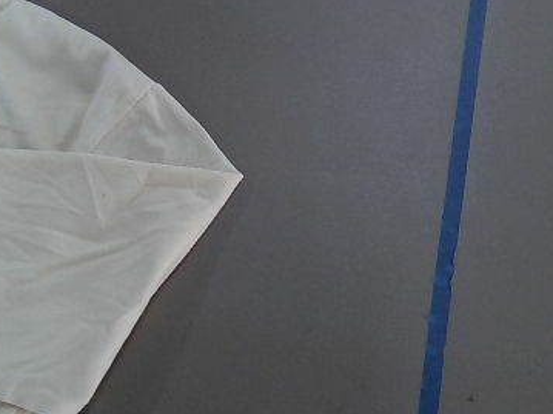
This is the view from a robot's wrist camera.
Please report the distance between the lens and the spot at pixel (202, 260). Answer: Approx. 0.390 m.
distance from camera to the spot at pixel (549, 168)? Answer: Approx. 0.417 m.
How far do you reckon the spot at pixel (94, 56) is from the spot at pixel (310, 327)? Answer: Approx. 0.204 m.
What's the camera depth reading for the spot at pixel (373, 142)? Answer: Approx. 0.417 m.
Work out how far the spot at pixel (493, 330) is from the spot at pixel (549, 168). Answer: Approx. 0.101 m.
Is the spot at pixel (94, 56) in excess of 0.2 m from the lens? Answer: Yep.
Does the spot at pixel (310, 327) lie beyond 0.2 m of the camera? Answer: Yep.
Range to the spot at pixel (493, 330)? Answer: Approx. 0.384 m.
